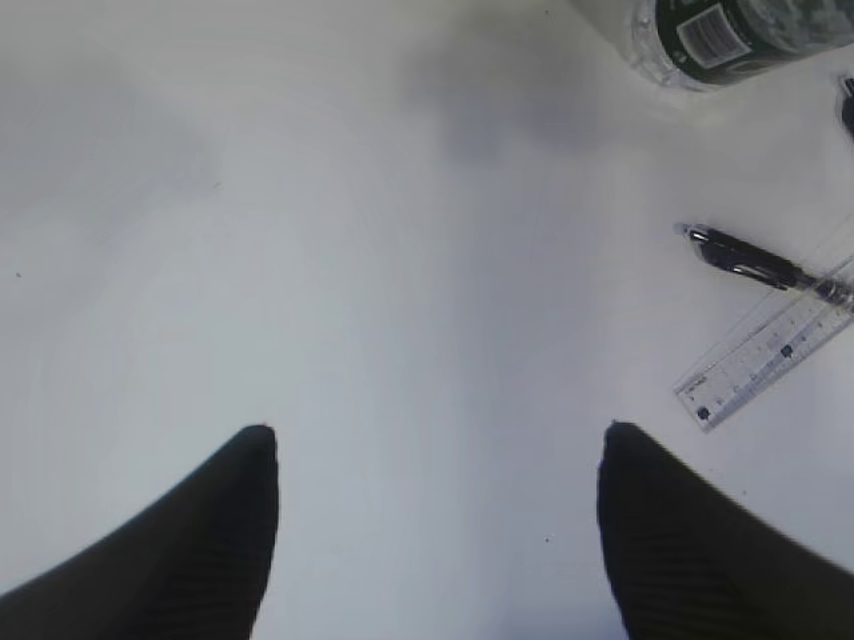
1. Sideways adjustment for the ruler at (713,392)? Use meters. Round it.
Approximately 0.14 meters right.
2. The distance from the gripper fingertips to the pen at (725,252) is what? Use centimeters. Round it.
24 centimeters away.
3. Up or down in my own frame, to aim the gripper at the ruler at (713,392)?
Go down.
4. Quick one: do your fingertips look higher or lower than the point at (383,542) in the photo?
In the photo, the fingertips appear higher than the point at (383,542).
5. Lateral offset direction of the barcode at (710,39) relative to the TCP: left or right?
Pretty sure it's right.
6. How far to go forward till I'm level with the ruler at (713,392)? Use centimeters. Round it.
Roughly 19 centimeters.
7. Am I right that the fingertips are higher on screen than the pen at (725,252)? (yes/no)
No.
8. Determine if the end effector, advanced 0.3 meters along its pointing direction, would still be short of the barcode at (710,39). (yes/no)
No.
